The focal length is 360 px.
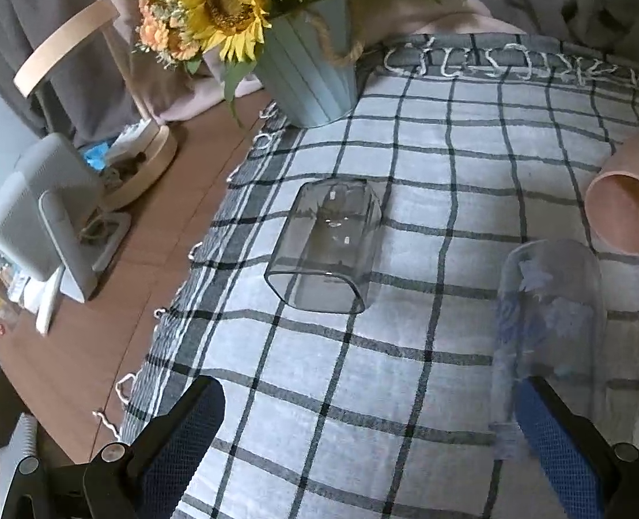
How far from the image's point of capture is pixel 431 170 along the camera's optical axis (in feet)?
1.034

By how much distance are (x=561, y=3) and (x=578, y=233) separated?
31.4 centimetres

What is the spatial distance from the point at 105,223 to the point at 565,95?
2.164 ft

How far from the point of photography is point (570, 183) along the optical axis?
10.09 inches

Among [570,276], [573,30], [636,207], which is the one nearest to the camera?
[570,276]

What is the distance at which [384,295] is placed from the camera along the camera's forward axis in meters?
0.259

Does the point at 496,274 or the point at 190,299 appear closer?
the point at 496,274

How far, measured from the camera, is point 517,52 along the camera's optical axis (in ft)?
1.147

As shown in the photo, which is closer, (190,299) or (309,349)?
(309,349)

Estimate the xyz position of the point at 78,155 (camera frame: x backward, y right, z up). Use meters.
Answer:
(-0.349, -0.300, 0.128)

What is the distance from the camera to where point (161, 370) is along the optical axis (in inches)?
11.43

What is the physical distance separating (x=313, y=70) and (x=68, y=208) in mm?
327

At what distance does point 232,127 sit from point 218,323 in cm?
33.9

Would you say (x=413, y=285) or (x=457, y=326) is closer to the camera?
(x=457, y=326)

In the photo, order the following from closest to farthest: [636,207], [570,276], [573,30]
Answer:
[570,276], [636,207], [573,30]

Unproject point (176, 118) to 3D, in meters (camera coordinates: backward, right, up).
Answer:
(-0.602, -0.280, 0.267)

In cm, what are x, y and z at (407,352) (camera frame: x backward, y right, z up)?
(-22.8, 5.8, -6.3)

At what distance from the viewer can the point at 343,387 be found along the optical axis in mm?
230

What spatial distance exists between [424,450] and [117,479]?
0.600 ft

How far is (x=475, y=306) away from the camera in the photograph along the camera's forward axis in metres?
0.229

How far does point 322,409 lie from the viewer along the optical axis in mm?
225

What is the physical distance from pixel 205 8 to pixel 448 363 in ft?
1.128

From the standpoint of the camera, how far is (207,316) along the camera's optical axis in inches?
12.01
